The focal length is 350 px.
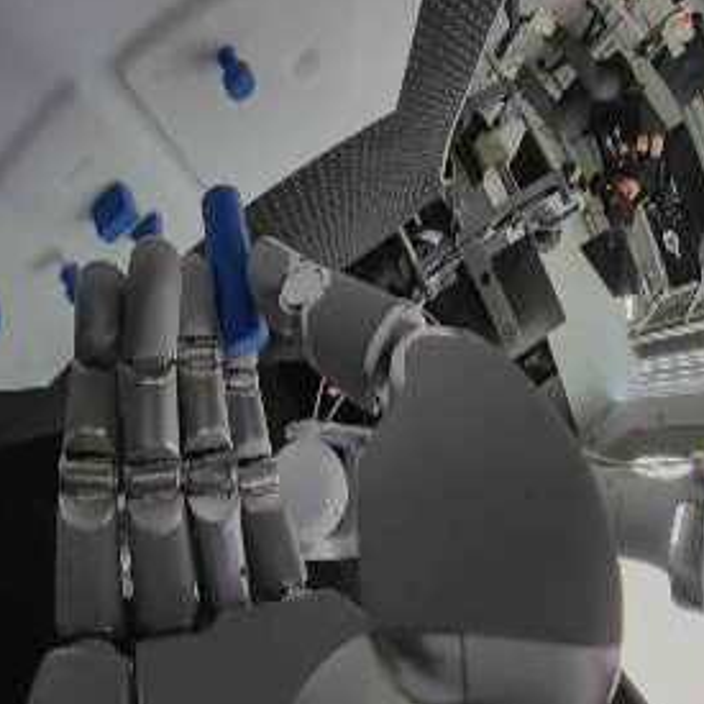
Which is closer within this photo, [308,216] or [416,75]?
[416,75]

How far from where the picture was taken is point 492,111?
3.727 feet

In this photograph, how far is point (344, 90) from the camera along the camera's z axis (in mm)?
212

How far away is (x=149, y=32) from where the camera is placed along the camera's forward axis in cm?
9.9

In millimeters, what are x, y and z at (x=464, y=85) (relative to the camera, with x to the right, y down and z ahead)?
(118, -216, 307)

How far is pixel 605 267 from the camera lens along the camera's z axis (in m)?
2.475

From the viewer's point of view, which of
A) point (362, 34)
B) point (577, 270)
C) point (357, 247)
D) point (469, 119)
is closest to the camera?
point (362, 34)

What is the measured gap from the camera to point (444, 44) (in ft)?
0.748

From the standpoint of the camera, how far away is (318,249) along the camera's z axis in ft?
1.590

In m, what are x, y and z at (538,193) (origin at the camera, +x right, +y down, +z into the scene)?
(0.711, -0.488, 1.170)

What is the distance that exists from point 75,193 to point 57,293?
8.0 centimetres

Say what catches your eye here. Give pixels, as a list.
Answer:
- blue peg (229, 272)

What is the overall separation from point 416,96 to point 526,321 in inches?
44.92

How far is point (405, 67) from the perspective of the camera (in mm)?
226

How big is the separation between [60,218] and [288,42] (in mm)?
138

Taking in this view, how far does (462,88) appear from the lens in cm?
30.8

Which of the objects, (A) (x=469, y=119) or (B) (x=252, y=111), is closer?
(B) (x=252, y=111)

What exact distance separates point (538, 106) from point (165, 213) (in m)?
2.511
